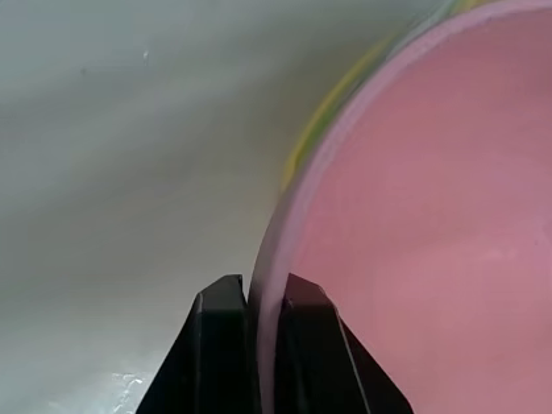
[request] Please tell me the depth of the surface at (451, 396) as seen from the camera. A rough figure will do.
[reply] Roughly 5in.
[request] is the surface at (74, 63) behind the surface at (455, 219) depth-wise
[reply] Yes.
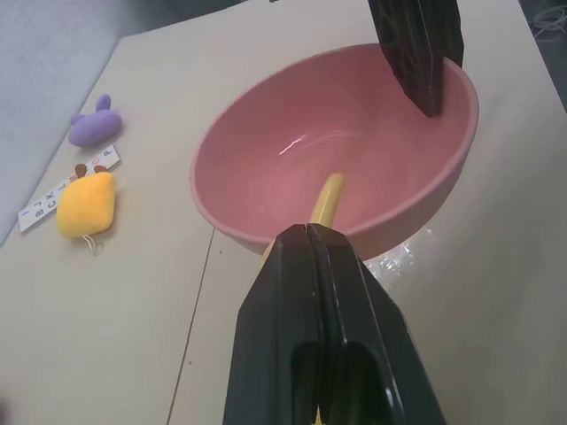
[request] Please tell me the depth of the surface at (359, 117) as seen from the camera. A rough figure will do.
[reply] Roughly 8in.
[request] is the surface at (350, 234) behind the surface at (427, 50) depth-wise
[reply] No.
